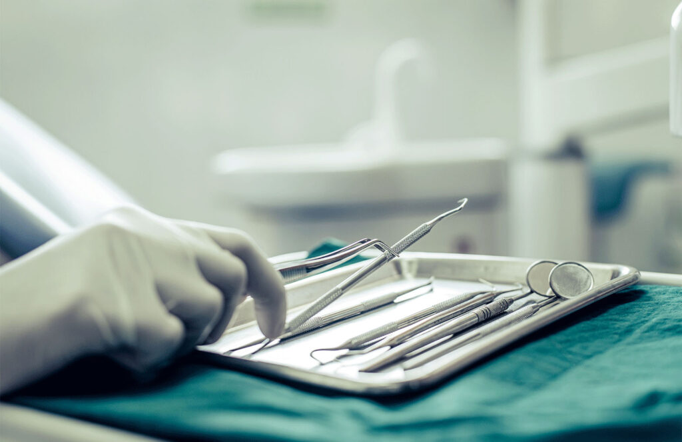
the dental instrument @ [366, 272] depth:
0.53 meters
the white sink basin depth:
1.46 meters
the thin metal shaft @ [342, 314] depth:
0.55 meters
